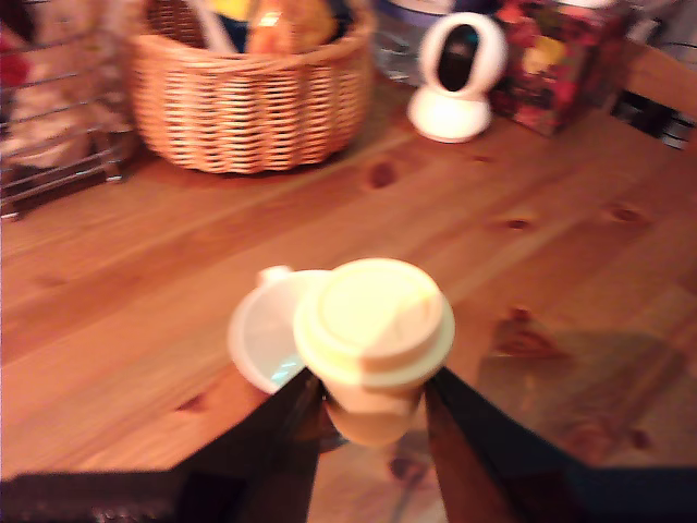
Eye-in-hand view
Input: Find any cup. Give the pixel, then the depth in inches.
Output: (257, 332), 10.8 inches
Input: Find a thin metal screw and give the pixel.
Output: There isn't a thin metal screw in this view.
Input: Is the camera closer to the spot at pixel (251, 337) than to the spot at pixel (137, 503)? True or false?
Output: false
